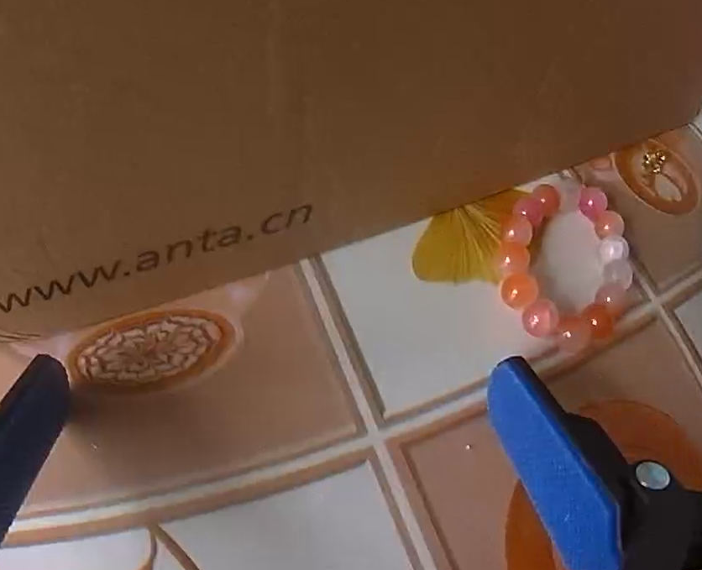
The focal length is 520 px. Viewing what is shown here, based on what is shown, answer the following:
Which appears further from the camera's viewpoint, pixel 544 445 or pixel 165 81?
pixel 544 445

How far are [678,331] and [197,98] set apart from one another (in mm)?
146

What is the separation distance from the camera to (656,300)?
140mm

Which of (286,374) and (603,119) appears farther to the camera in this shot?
(603,119)

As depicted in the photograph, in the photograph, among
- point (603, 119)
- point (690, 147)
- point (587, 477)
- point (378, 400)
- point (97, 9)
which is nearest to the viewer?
point (97, 9)

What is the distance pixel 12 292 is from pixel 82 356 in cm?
2.6

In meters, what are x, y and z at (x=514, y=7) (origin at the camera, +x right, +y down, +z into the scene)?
(0.034, -0.052, 0.087)

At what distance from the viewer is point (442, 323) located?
0.129 meters

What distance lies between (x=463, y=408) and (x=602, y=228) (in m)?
0.074

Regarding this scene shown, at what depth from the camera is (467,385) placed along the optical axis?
0.120 metres

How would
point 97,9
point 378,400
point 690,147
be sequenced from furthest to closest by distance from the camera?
1. point 690,147
2. point 378,400
3. point 97,9

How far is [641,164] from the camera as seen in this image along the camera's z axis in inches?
6.76

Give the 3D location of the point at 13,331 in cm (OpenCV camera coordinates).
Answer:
(-7.8, 1.3, 10.3)

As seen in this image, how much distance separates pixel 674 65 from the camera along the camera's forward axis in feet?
0.463

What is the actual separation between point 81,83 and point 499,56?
8.1cm

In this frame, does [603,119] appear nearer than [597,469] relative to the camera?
No

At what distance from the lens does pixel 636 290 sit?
0.142 m

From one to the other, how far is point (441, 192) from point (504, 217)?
0.026m

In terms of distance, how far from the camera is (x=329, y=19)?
7.2 centimetres

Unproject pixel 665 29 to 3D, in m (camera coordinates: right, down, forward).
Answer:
(0.097, -0.070, 0.120)

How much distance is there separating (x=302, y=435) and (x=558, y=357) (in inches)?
2.67

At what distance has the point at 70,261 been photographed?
3.65 inches

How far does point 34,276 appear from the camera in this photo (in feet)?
0.300
